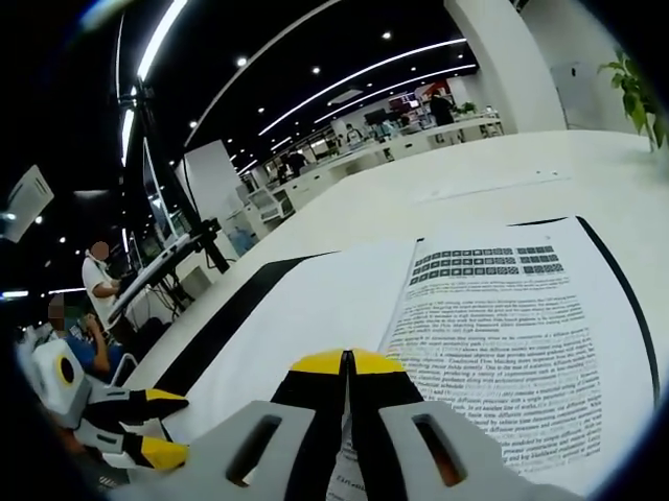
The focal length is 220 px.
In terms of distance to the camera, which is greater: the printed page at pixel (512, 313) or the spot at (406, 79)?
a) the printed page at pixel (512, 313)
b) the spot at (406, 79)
b
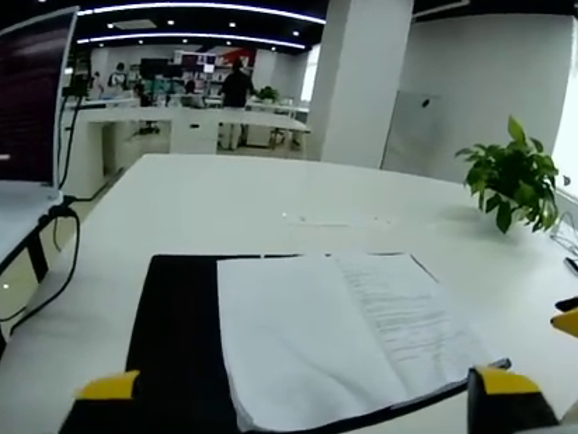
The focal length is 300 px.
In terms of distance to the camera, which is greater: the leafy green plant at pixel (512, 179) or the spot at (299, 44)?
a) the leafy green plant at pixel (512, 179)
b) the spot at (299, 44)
b
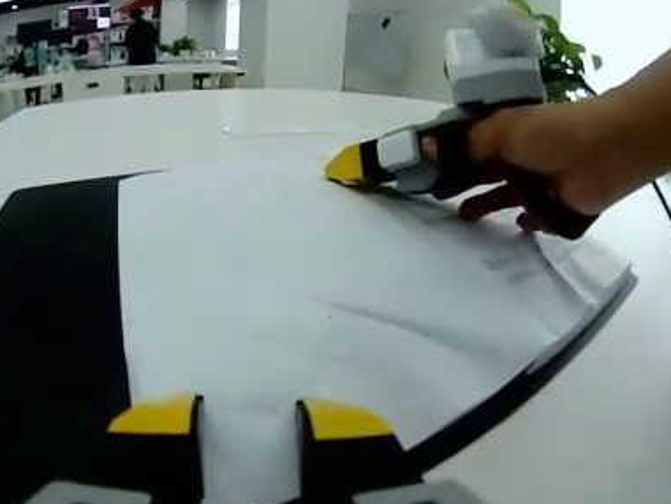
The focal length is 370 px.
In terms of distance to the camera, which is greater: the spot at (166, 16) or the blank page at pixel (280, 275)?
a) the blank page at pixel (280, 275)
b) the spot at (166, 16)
b
